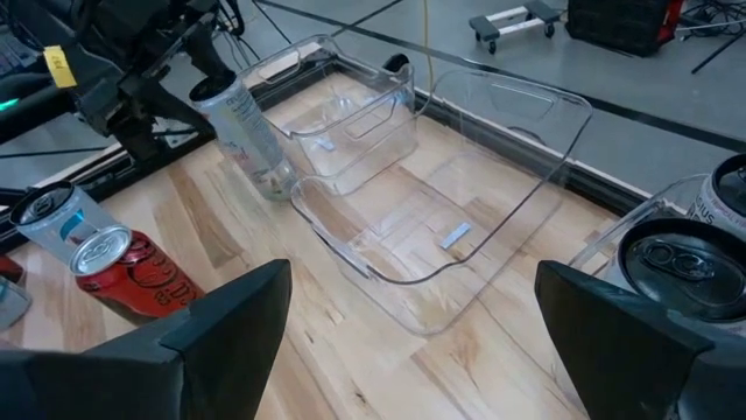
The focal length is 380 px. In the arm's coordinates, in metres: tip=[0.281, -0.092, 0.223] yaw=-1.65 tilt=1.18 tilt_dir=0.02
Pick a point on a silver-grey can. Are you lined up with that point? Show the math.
Silver-grey can: pixel (222, 97)
Going straight down, the gripper lands: below the picture
Gap right in the picture ≈ -0.194 m
Gap up in the picture ≈ 0.300 m
Picture right, in the arm's axes = (cos(yaw), sin(yaw)) = (cos(-1.65), sin(-1.65)) = (-0.079, -0.997)
Picture up, in the arm's axes = (-sin(yaw), cos(yaw)) = (0.997, -0.079)
Move = gap right × picture right + gap up × picture up = -0.194 × (-0.079, -0.997) + 0.300 × (0.997, -0.079) = (0.314, 0.170) m
Target = tip + move = (0.281, -0.092) + (0.314, 0.170) = (0.595, 0.078) m
Distance to move = √(0.314² + 0.170²) = 0.357 m
Lined up (within 0.02 m)? 0.357 ≥ 0.02, so no
